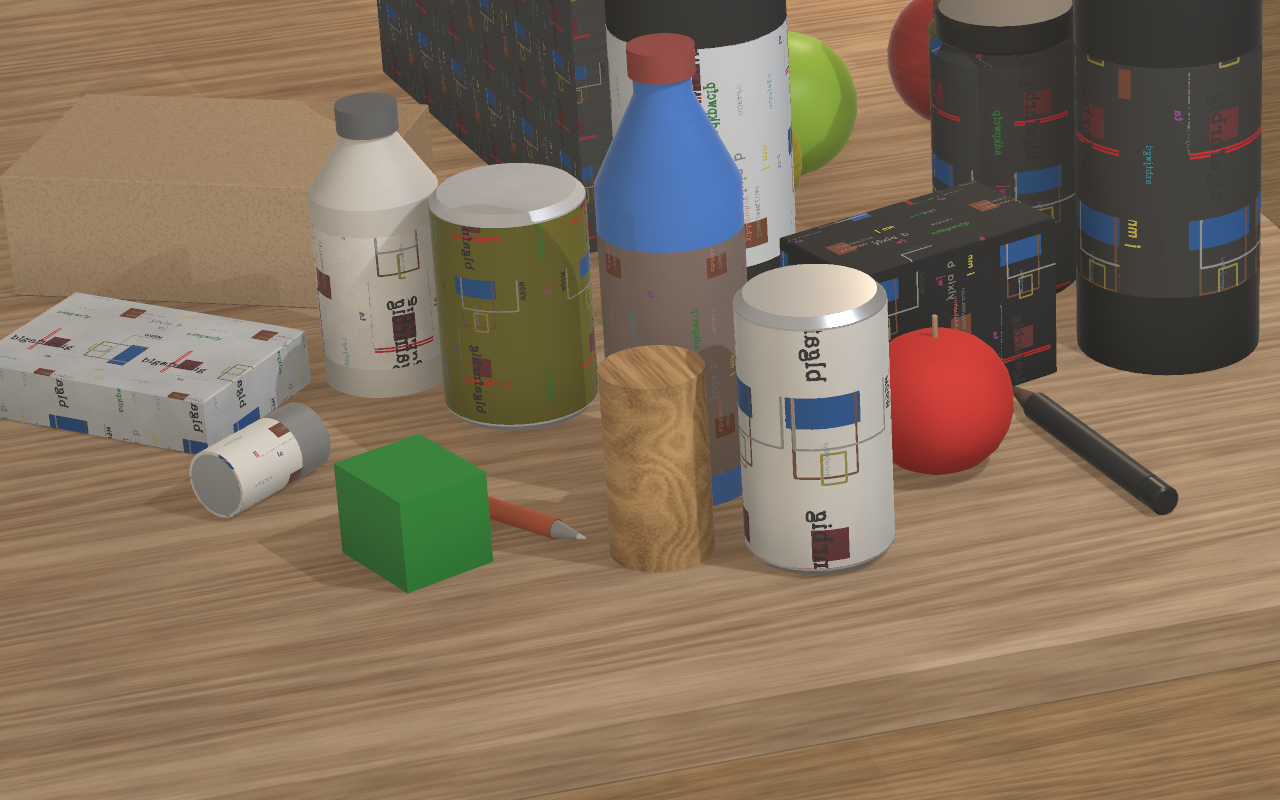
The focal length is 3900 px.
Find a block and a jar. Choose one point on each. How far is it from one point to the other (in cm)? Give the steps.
Block: at (413, 512), depth: about 168.3 cm
Jar: at (1008, 107), depth: about 189.9 cm
Offset in the image plane: about 33.7 cm
Depth offset = 189.9 - 168.3 = 21.6 cm
Total distance = sqrt(offset in the image plane^2 + depth offset^2) = sqrt(33.7^2 + 21.6^2) = 40.0 cm
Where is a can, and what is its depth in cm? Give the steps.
Pixel: (514, 296)
Edges: (504, 163), (526, 429)
Apparent size = sqrt((526 - 504)^2 + (429 - 163)^2) = 267 px
Actual size: about 12.7 cm
Distance = focal length * actual size / apparent size = 3900 * 12.7 / 267 = 185.5 cm
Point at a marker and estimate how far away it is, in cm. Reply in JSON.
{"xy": [1098, 451], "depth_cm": 175.9}
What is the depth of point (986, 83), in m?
1.896
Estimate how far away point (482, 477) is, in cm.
170.0
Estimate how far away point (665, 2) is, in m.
1.847
